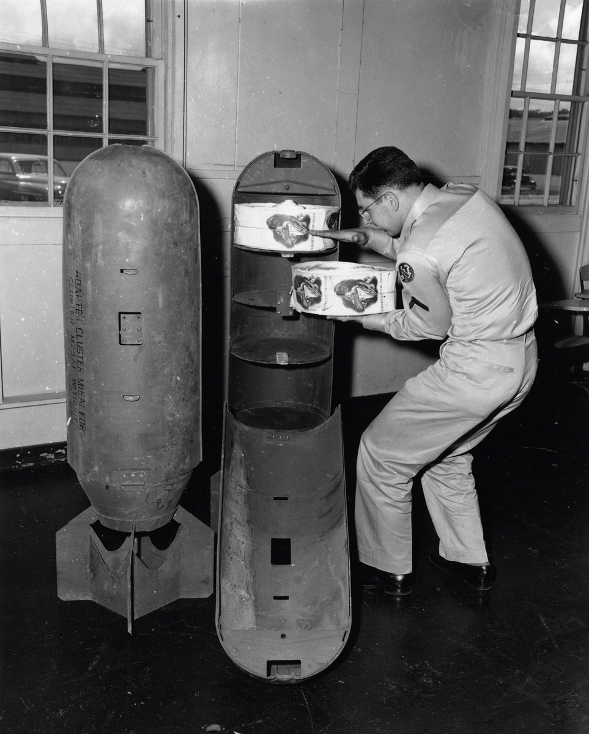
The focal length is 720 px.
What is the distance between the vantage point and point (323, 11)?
162 inches

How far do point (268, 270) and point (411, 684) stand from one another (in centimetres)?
183

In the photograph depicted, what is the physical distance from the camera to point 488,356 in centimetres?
252

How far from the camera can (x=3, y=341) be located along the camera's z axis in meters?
3.79

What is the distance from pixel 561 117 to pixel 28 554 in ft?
16.8

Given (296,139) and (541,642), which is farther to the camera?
(296,139)

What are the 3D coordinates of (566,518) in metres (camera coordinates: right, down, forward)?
(1.34, 0.75, 3.53)

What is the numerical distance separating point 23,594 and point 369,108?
337cm

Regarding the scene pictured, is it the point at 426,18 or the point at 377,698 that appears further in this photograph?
the point at 426,18

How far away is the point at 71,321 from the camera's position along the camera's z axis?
99.0 inches

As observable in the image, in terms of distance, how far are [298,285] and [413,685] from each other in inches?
57.1

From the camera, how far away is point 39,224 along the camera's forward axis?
3.73 meters

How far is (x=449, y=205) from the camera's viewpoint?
2.51 meters

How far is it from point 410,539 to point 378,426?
0.48 meters

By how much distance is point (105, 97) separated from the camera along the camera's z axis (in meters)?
3.76

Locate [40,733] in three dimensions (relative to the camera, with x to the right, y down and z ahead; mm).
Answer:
(-719, 1035, 2021)

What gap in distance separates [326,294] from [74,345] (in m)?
0.93

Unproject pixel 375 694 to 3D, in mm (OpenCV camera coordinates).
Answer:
(256, 1030, 2250)

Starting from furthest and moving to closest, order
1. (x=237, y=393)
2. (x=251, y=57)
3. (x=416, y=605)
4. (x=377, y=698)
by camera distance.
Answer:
(x=251, y=57) → (x=237, y=393) → (x=416, y=605) → (x=377, y=698)

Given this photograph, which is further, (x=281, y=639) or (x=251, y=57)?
(x=251, y=57)

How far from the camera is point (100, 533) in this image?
3.30m

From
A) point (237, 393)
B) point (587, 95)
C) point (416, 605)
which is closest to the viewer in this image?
point (416, 605)

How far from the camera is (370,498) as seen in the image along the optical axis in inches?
109
